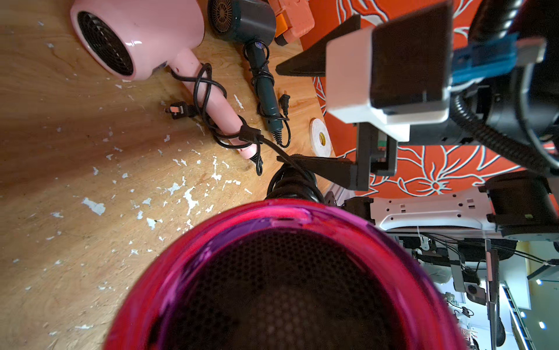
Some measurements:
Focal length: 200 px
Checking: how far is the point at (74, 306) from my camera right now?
The point at (74, 306) sits about 17.1cm away.
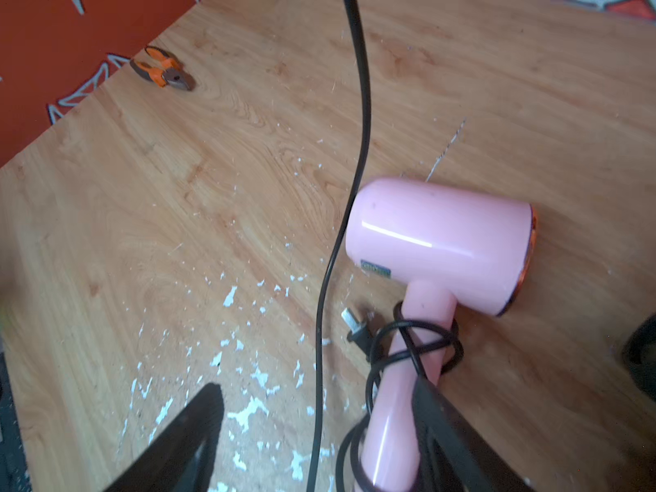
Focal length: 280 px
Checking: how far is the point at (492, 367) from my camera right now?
The point at (492, 367) sits about 23.4cm away.
